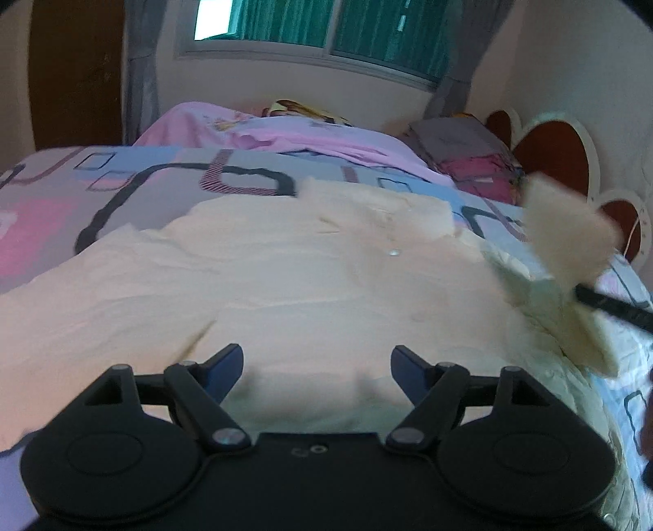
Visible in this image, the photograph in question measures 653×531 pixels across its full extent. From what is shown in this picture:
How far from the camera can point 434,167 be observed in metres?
1.326

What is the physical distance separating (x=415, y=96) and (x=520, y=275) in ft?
5.432

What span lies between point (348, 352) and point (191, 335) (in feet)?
0.404

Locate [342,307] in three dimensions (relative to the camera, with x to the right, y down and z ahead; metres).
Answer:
(0.018, 0.026, 0.273)

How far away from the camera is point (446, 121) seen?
145.6 centimetres

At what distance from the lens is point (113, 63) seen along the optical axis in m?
1.050

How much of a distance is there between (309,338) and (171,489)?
7.93 inches

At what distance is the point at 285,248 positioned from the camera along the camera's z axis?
0.305m

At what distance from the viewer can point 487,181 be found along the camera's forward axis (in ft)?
4.049

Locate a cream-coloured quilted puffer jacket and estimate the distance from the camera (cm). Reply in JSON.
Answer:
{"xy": [294, 286], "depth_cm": 27.6}

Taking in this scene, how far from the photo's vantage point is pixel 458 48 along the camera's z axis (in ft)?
4.156

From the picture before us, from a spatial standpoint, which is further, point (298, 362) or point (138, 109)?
point (138, 109)

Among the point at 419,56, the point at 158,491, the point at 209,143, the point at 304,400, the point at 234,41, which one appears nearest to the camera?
the point at 158,491

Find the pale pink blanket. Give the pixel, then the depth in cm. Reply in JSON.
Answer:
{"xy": [265, 130], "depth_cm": 63.5}

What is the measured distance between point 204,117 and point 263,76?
796mm

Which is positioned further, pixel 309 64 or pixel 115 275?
pixel 309 64

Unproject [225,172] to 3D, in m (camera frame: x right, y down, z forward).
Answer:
(-0.148, -0.163, 0.434)

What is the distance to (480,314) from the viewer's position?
11.99 inches

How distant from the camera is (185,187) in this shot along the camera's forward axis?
0.382 m
